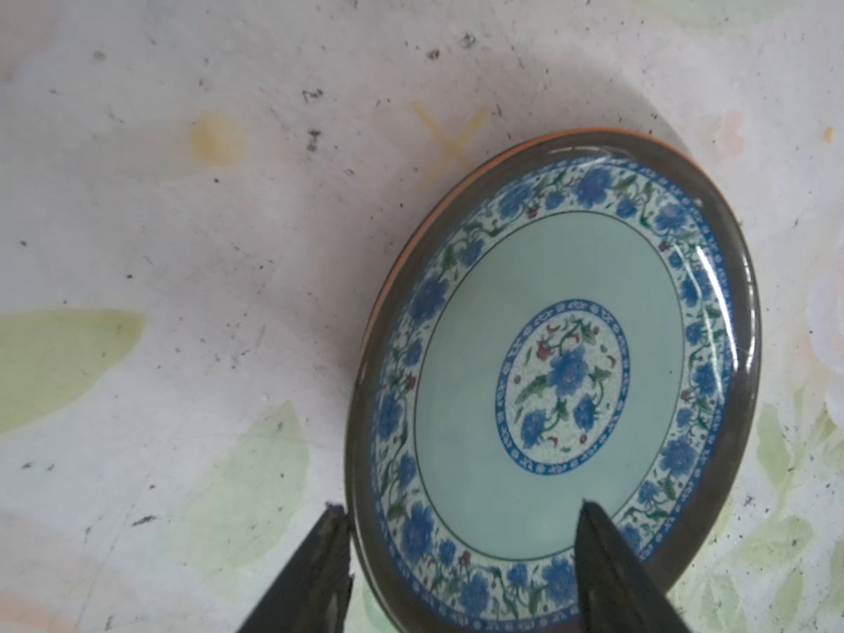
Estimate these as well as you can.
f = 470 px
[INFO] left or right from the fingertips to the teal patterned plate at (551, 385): right
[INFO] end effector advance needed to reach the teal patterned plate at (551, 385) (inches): 2.5
